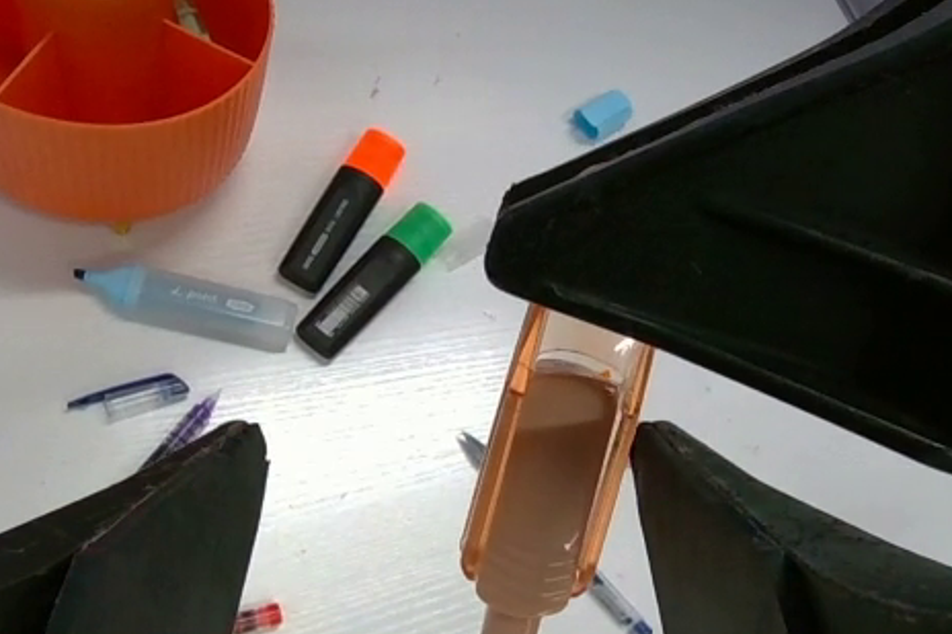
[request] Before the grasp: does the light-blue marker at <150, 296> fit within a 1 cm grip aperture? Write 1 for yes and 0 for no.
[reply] 0
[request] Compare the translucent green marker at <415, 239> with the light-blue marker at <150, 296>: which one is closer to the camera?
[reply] The nearer one is the light-blue marker.
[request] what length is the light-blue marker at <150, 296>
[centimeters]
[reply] I'd say 9.9 cm.
